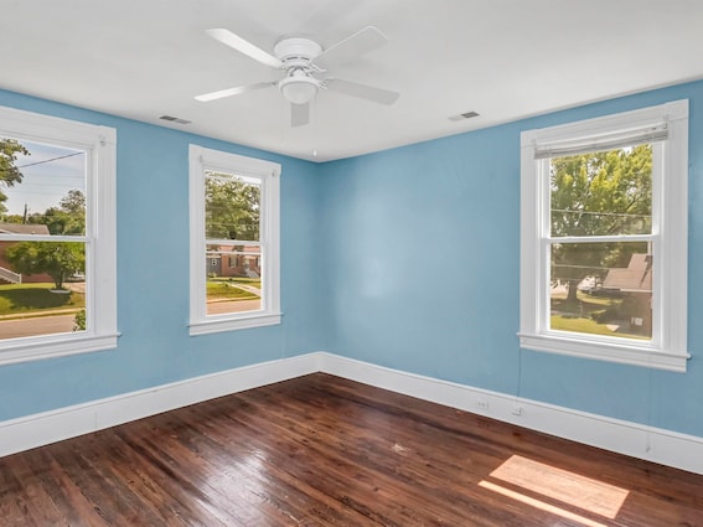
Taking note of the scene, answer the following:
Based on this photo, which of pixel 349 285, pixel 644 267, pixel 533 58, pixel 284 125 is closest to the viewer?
pixel 533 58

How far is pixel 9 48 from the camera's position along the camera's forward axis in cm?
239

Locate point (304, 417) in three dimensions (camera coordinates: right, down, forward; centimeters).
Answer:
(-43, 140, 386)

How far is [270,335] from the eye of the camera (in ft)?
15.9

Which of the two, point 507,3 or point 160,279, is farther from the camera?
point 160,279

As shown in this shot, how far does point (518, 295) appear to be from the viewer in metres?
3.75

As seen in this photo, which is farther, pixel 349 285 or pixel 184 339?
pixel 349 285

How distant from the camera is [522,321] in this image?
3722 millimetres

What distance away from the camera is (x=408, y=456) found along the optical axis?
3.12 meters

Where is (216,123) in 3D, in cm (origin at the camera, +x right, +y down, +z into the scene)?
(-121, -125, 377)

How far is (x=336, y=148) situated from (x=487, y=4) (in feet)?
9.06

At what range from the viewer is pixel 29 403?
311 centimetres

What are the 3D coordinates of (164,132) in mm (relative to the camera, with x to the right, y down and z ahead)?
(-1736, -1216, 3899)

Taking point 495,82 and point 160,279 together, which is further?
point 160,279

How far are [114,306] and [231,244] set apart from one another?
1342 millimetres

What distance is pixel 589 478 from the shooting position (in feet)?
9.32

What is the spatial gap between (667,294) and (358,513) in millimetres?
2555

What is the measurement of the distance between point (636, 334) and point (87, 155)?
4.56 m

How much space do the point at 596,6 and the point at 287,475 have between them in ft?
10.4

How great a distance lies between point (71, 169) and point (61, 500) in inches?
95.8

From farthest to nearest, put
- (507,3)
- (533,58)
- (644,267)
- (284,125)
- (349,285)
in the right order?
(349,285), (284,125), (644,267), (533,58), (507,3)

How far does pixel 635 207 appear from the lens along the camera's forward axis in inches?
128

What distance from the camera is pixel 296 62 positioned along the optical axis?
2.32m
